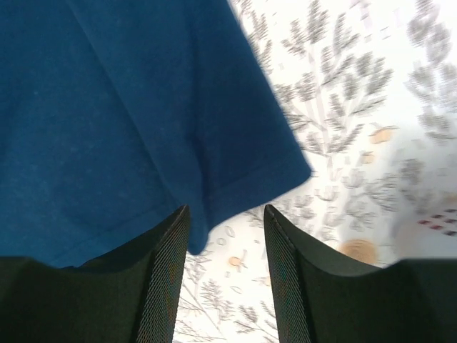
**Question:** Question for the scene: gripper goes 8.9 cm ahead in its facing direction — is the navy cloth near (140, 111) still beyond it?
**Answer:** no

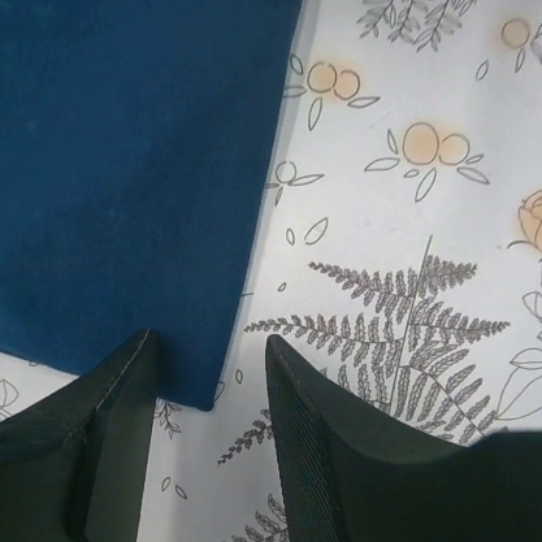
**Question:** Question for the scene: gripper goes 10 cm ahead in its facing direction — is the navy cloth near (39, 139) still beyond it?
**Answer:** no

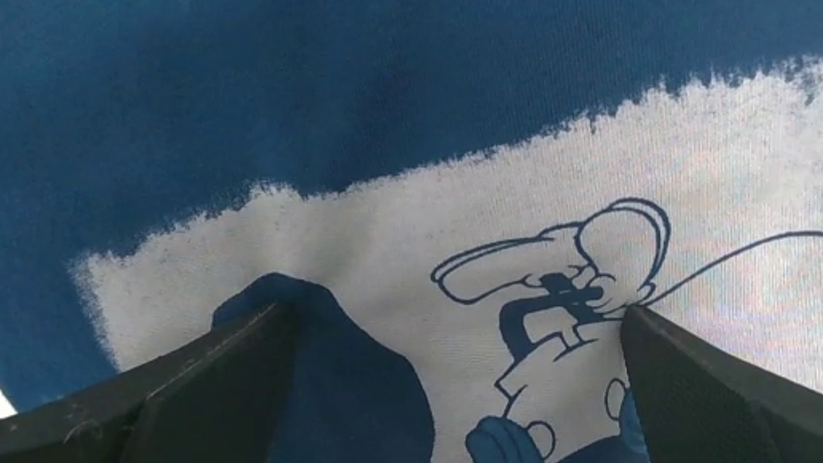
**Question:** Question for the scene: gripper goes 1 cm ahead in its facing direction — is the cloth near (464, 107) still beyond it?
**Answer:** yes

